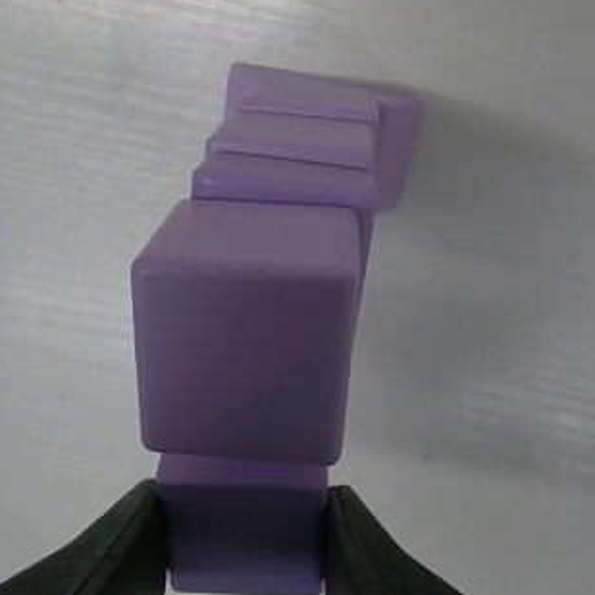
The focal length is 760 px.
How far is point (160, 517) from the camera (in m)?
0.132
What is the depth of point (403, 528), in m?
0.274
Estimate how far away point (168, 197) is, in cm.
22.3
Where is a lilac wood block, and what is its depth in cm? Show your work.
Location: (341, 143)
Opposite edges: (215, 131), (374, 147)
Size in pixels = √((374 - 215)² + (147 - 131)²) = 160 px
True size ≈ 2.9 cm
Depth = focal length × true size / size in pixels = 760 × 2.9 / 160 = 13.8 cm
